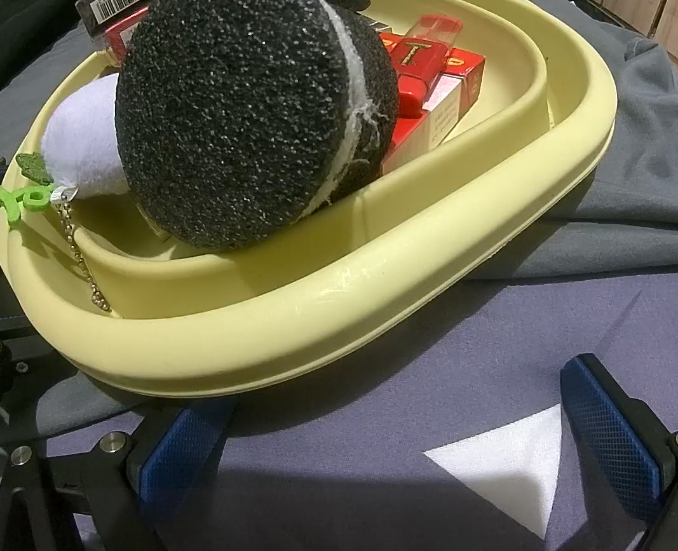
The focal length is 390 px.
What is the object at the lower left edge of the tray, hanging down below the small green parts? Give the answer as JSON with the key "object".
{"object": "ball chain"}
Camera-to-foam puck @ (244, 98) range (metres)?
0.067 m
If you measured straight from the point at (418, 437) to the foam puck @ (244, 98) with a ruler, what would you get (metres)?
0.093 m
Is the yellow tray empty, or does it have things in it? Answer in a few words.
It has things in it
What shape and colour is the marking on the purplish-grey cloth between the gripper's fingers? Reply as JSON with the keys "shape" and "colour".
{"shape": "triangle", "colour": "white"}
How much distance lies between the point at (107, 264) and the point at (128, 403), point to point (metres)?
0.046 m
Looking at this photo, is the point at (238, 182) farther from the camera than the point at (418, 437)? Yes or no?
no
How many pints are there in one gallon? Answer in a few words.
Eight pints
